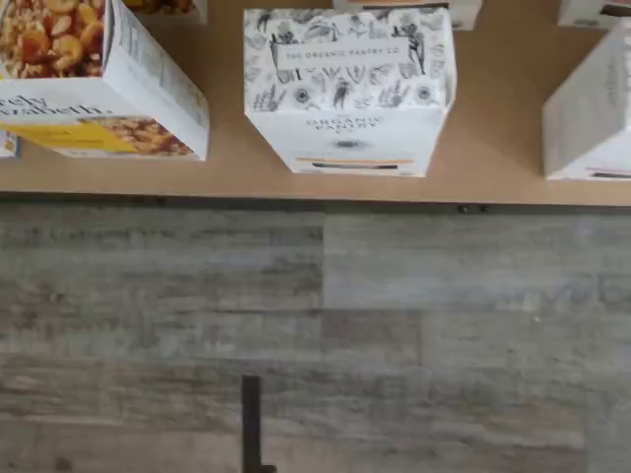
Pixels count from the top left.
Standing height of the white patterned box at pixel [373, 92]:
7.6 inches
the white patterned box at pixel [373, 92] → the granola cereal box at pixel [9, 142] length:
14.6 inches
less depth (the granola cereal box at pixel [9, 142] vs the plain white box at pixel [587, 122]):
the plain white box
